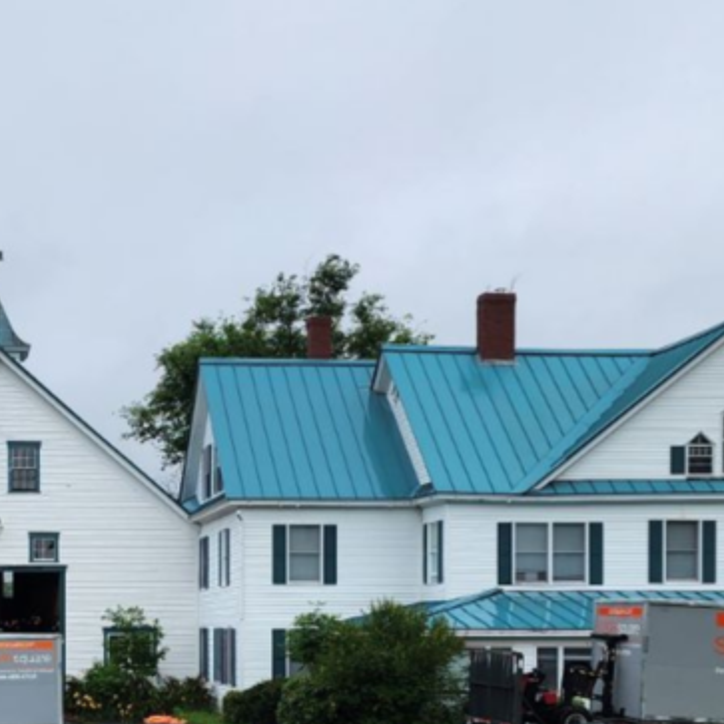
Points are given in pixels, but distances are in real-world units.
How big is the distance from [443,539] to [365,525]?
295 cm

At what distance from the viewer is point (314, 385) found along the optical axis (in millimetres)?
52743

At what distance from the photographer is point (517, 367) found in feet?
168

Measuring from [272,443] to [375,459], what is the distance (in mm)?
2807

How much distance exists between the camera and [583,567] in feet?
150

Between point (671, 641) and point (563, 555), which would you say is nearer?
point (671, 641)

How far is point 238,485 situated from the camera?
4744cm

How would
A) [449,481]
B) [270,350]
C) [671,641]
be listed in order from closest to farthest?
[671,641]
[449,481]
[270,350]

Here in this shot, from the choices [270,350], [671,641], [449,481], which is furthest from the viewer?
[270,350]

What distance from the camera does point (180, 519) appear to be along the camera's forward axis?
53.9 meters

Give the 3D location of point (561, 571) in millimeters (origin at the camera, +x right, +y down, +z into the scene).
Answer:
(4964, 5214, 45745)

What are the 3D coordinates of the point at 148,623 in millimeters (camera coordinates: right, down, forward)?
(-6105, 7483, 53066)

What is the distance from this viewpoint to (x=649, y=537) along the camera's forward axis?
45880 mm

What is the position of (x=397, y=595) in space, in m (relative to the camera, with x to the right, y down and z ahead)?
(0.93, 6.06, 47.90)

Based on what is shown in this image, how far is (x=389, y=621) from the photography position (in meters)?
40.3

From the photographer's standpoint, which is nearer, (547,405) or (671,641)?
(671,641)

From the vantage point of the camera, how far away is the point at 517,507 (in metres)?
45.5

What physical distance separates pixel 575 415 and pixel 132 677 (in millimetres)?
14144

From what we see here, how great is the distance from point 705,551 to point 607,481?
9.92ft

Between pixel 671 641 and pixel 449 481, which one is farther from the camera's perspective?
pixel 449 481

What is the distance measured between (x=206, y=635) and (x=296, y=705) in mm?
11863

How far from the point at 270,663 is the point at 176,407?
87.8 feet

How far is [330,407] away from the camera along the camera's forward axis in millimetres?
51665
